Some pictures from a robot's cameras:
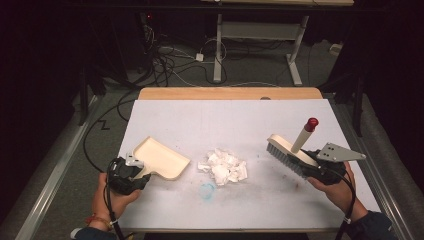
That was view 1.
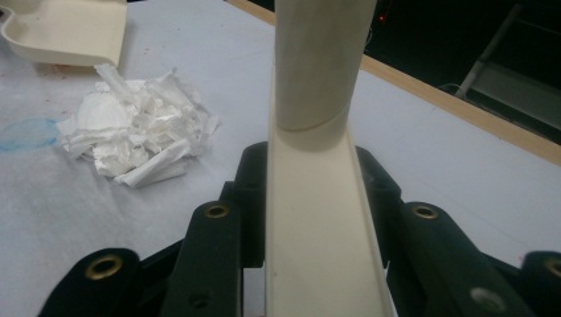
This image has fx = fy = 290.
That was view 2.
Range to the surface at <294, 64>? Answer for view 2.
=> ~7.8 centimeters.
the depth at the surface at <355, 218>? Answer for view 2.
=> ~7.6 centimeters.
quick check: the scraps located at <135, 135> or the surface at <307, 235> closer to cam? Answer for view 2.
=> The surface at <307, 235>.
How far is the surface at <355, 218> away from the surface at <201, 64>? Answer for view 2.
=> ~35.4 centimeters.
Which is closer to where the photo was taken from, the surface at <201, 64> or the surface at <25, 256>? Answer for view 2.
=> The surface at <25, 256>.
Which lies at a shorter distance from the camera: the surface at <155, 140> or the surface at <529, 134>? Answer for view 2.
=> The surface at <155, 140>.
